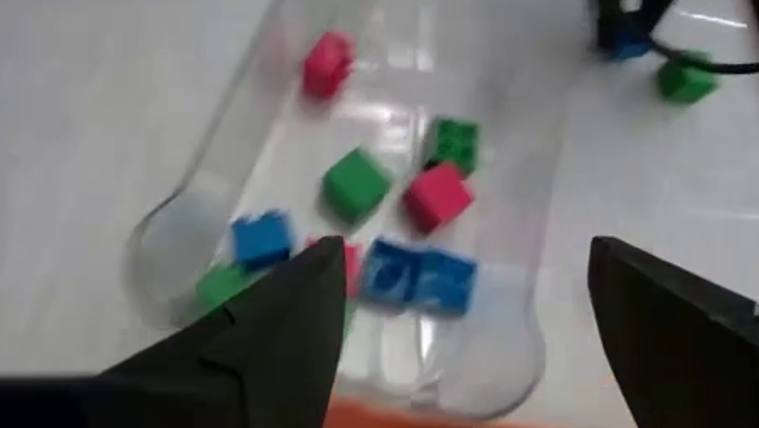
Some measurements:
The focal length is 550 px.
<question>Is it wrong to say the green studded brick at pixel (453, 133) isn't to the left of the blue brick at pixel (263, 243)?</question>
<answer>no</answer>
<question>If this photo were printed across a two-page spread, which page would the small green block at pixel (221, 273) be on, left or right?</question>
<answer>left</answer>
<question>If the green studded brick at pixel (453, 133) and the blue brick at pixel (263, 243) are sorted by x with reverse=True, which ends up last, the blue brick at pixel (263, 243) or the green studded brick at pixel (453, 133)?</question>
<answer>the blue brick</answer>
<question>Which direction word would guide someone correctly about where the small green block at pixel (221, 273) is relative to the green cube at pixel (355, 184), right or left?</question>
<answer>left</answer>
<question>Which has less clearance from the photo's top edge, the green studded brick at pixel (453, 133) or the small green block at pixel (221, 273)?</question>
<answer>the green studded brick</answer>
